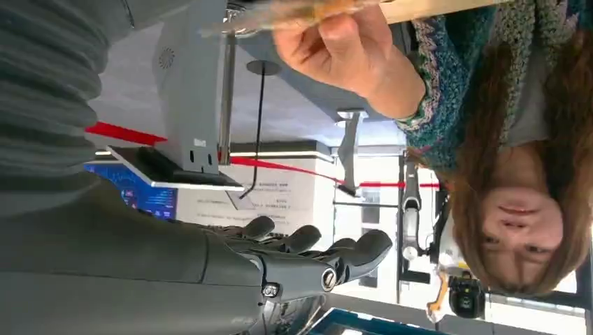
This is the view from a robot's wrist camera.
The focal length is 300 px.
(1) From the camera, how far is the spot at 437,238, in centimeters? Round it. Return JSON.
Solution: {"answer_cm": 185}
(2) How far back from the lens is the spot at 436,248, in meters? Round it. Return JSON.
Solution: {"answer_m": 1.83}
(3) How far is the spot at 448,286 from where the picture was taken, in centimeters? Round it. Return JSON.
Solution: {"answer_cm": 184}
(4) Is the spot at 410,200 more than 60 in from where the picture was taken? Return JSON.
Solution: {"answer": true}
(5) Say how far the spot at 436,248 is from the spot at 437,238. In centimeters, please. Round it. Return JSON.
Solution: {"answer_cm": 6}
